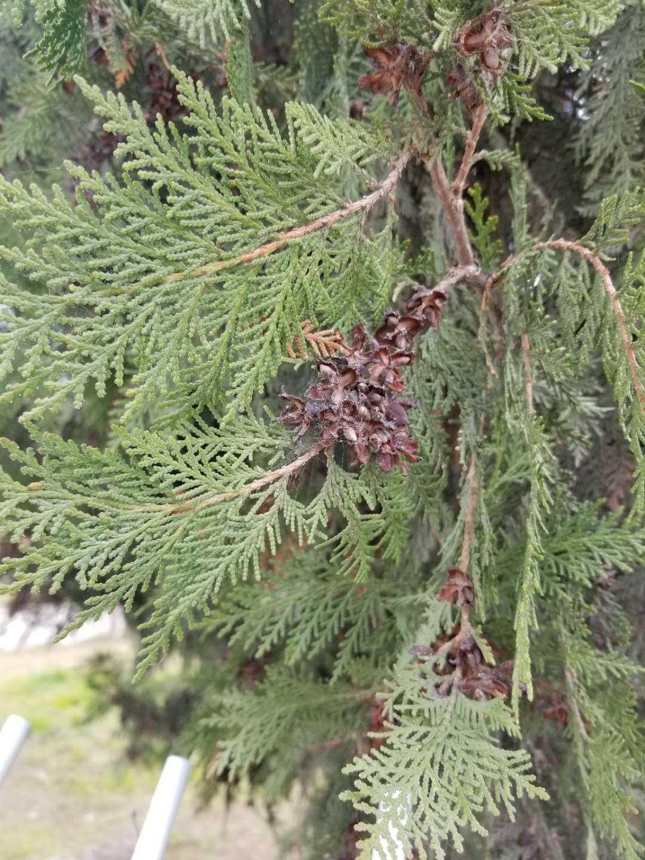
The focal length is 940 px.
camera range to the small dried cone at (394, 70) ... 351 mm.
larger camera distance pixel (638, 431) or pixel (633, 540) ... Pixel (633, 540).
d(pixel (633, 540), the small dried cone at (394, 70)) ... 222 mm.
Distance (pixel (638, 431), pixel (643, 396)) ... 13 mm.
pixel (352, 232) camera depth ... 362 mm.
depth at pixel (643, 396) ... 347 mm.
